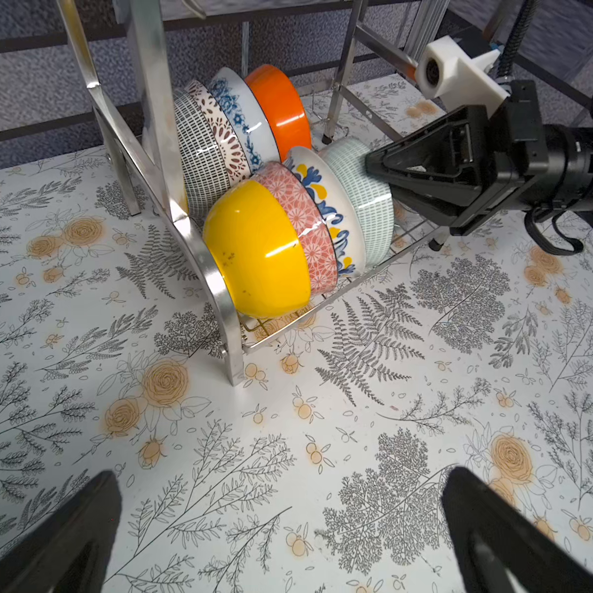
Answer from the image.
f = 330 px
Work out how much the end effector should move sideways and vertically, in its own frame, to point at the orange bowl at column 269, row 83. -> Left by 0.9 cm, up by 11.2 cm.
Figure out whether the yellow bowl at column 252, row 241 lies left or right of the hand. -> Left.
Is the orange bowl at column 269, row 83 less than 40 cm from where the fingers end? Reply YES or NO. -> YES.
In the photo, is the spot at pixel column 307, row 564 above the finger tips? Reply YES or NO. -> NO.
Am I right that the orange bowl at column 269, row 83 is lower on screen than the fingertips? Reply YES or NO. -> NO.
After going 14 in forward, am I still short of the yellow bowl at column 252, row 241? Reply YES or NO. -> NO.
